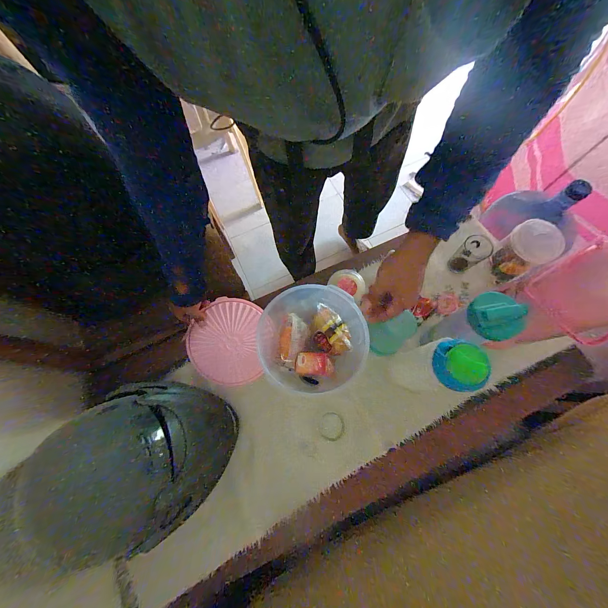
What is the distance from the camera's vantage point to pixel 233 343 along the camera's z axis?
1.890 feet

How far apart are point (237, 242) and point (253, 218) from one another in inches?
5.62

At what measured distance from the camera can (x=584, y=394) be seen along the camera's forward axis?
396mm

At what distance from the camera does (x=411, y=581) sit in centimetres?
44.1

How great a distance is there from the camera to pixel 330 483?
1.815 ft

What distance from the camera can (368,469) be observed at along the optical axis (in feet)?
1.818

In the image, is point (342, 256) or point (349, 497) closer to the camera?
point (349, 497)

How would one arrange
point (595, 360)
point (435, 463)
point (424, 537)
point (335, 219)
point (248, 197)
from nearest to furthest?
point (595, 360) < point (424, 537) < point (435, 463) < point (335, 219) < point (248, 197)

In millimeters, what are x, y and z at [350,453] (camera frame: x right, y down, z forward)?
(104, 336, 578)

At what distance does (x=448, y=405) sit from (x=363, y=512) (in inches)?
11.09

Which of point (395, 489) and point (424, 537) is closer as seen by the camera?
point (424, 537)

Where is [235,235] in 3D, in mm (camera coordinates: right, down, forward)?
(-332, -330, 1239)

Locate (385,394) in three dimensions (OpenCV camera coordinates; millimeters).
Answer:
(197, 221, 623)

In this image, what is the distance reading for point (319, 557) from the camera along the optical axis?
0.487m

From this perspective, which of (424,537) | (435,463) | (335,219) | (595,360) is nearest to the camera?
(595,360)

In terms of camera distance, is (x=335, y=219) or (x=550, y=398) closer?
(x=550, y=398)

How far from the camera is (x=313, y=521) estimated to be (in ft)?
1.704

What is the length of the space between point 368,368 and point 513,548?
0.367 meters

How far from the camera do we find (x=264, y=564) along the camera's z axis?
483 mm

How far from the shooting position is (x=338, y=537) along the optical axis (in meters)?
0.502

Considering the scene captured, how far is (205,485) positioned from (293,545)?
0.208 meters

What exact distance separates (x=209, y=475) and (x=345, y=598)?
0.320 m

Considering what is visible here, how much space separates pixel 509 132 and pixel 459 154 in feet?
0.159
